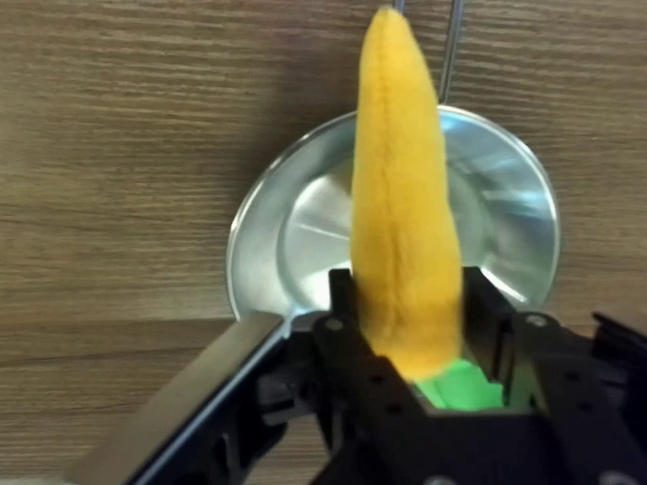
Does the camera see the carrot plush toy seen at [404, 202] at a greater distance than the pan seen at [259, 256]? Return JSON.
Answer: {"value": false}
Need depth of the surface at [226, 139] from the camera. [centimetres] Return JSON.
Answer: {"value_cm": 20.1}
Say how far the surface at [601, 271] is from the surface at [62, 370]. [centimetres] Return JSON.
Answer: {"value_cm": 27.2}
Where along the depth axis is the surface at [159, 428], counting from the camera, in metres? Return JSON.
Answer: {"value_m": 0.089}
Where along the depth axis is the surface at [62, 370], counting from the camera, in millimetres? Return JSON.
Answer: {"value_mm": 250}
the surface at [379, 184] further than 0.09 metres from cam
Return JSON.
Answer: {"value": true}
